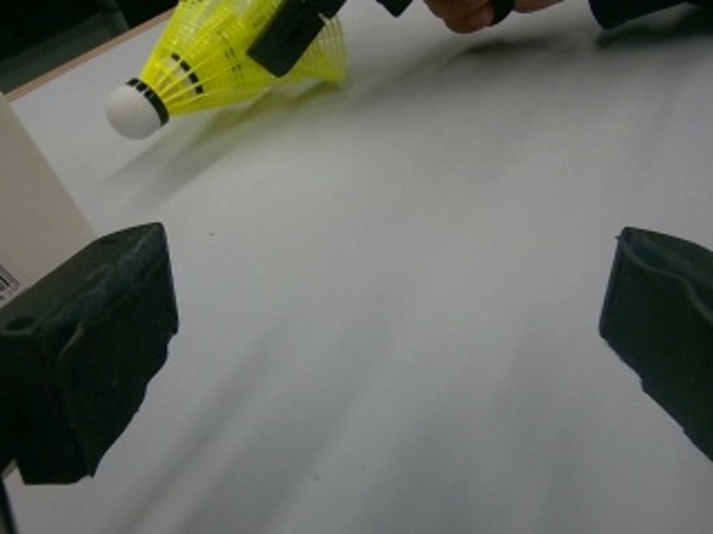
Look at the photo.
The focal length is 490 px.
How far away from the viewer does the spot at pixel 460,232 sit? A rough figure will do. Tell me briefly. -> Close to 0.20 metres.
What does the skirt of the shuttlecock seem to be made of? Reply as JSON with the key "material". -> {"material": "plastic"}
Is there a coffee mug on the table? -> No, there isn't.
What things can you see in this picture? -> A yellow shuttlecock with a white tip, a white tabletop, dark gripper jaws, part of a hand, a black device near it, and a pale object with a barcode at the left edge.
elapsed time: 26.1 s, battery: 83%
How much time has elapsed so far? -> 26.1 s
Nearer to camera: the spot at pixel 228,399, or the shuttlecock at 217,56? Tell me briefly. -> The spot at pixel 228,399.
